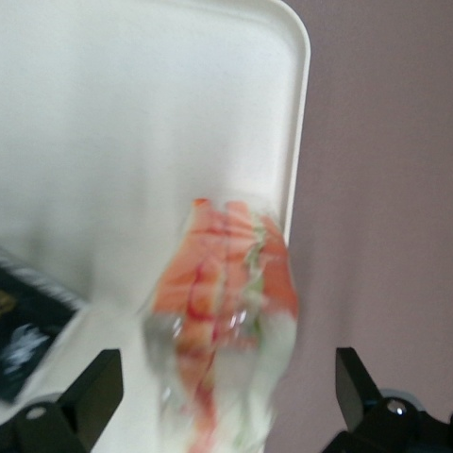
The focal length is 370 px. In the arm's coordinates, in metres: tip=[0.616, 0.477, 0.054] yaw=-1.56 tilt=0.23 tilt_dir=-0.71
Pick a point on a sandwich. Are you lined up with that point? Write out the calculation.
Sandwich: pixel (224, 293)
Where the gripper would land: (232, 351)
Error right in the image: about -0.003 m
Error up in the image: about 0.024 m
Image right, in the arm's axes = (cos(yaw), sin(yaw)) = (cos(-1.56), sin(-1.56)) = (0.011, -1.000)
Image up, in the arm's axes = (-sin(yaw), cos(yaw)) = (1.000, 0.011)
Move = error right * image right + error up * image up = -0.003 * (0.011, -1.000) + 0.024 * (1.000, 0.011) = (0.024, 0.003) m
Target = tip + move = (0.616, 0.477) + (0.024, 0.003) = (0.640, 0.480) m
Distance to move = sqrt(0.024^2 + 0.003^2) = 0.024 m
Lined up (within 0.02 m)? 0.024 >= 0.02, so no
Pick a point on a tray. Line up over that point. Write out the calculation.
Tray: pixel (139, 113)
Where the gripper would land: (232, 351)
Error right in the image: about -0.048 m
Error up in the image: about 0.123 m
Image right, in the arm's axes = (cos(yaw), sin(yaw)) = (cos(-1.56), sin(-1.56)) = (0.011, -1.000)
Image up, in the arm's axes = (-sin(yaw), cos(yaw)) = (1.000, 0.011)
Move = error right * image right + error up * image up = -0.048 * (0.011, -1.000) + 0.123 * (1.000, 0.011) = (0.122, 0.049) m
Target = tip + move = (0.616, 0.477) + (0.122, 0.049) = (0.738, 0.526) m
Distance to move = sqrt(0.122^2 + 0.049^2) = 0.131 m
Lined up already (within 0.02 m)? 0.131 >= 0.02, so no
